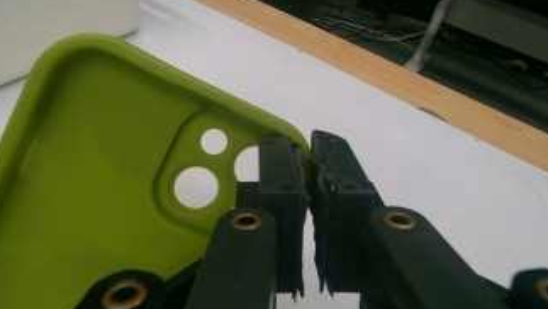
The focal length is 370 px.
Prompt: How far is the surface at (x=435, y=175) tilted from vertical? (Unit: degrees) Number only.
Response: 90

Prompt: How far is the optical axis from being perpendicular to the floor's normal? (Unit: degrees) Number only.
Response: 47

